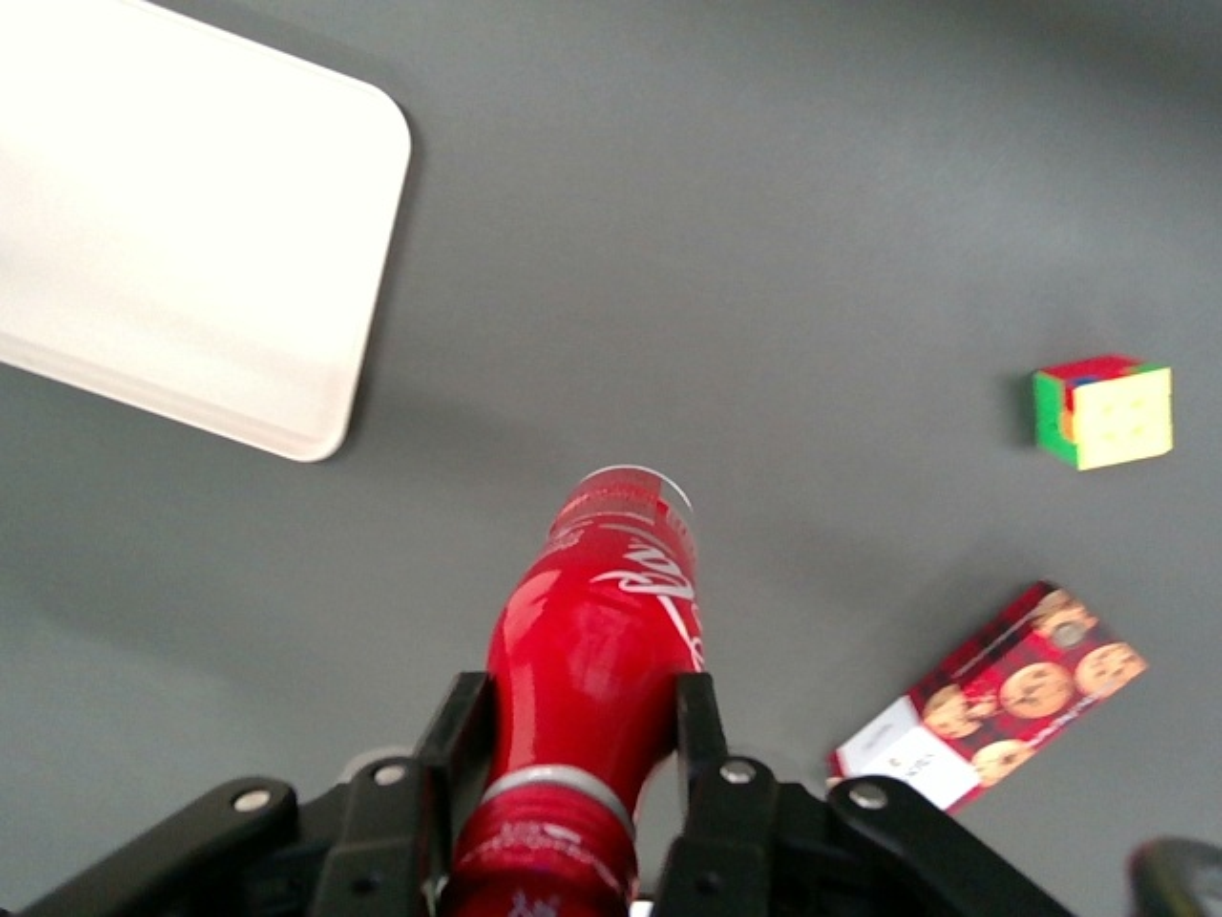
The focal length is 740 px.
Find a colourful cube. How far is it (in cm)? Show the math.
Location: (1102, 411)
Edge pixels: (1094, 358), (1113, 465)
Size in the image = sqrt((1113 - 1094)^2 + (465 - 358)^2) = 109 px
Physical size ≈ 7.6 cm
Depth = focal length * physical size / size in the image = 740 * 7.6 / 109 = 51.6 cm
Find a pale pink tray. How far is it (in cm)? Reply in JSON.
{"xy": [172, 230], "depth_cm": 50.9}
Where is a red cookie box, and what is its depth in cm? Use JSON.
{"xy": [988, 698], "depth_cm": 55.9}
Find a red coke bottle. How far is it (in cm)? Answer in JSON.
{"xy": [596, 631], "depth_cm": 15.1}
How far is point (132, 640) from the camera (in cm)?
61.5
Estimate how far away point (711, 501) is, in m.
0.557
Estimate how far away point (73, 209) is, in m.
0.507
